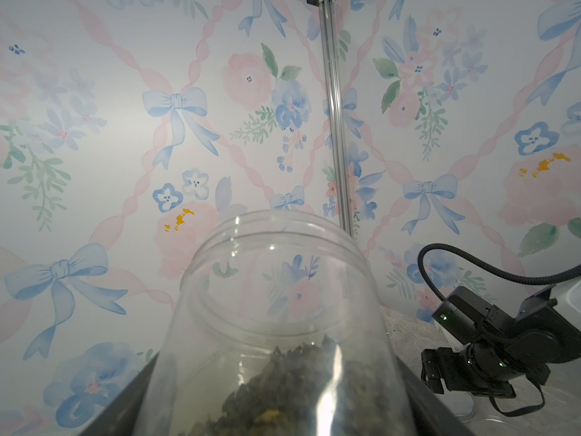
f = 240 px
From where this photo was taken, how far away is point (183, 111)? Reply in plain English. Its depth is about 56.4 cm.
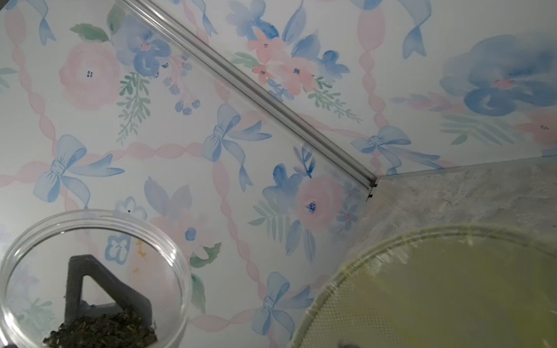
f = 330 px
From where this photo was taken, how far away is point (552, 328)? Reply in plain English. Its depth is about 27.2 cm.
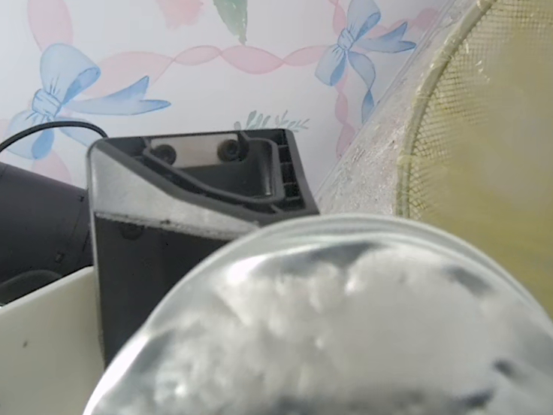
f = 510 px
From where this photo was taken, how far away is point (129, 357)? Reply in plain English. Its depth is about 7.9 cm.
